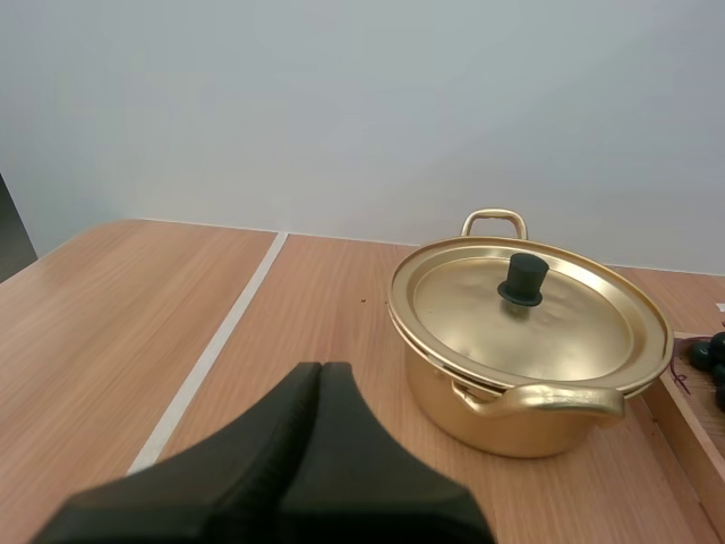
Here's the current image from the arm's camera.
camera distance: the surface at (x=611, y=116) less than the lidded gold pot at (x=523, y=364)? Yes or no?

No

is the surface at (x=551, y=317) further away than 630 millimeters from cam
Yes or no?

No

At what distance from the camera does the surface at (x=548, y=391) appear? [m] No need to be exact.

0.19 meters

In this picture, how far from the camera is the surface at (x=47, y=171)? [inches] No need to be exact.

20 inches

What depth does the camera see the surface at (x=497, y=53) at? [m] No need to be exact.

0.39 meters

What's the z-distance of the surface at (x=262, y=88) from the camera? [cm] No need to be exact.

43 centimeters

